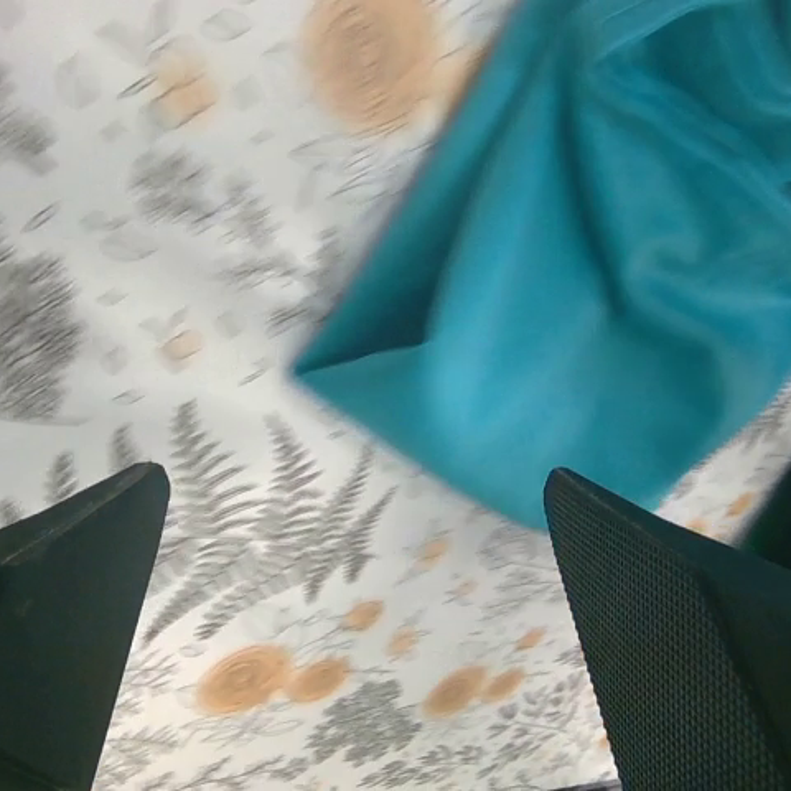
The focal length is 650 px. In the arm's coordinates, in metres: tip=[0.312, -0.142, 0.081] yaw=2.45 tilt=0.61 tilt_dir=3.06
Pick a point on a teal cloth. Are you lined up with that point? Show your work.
Teal cloth: at (620, 248)
Spot straight below the gripper: (249, 366)
Offset right in the picture ≈ 0.120 m
Offset up in the picture ≈ 0.026 m
Picture right, in the arm's axes = (cos(yaw), sin(yaw)) = (cos(2.45), sin(2.45)) = (-0.770, 0.638)
Picture up, in the arm's axes = (-sin(yaw), cos(yaw)) = (-0.638, -0.770)
Move = offset right · picture right + offset up · picture up = 0.120 · (-0.770, 0.638) + 0.026 · (-0.638, -0.770) = (-0.109, 0.057) m
Target = tip + move = (0.312, -0.142) + (-0.109, 0.057) = (0.203, -0.085) m
Distance to move = √((-0.109)² + 0.057²) = 0.123 m
Lined up (within 0.02 m)? 0.123 ≥ 0.02, so no
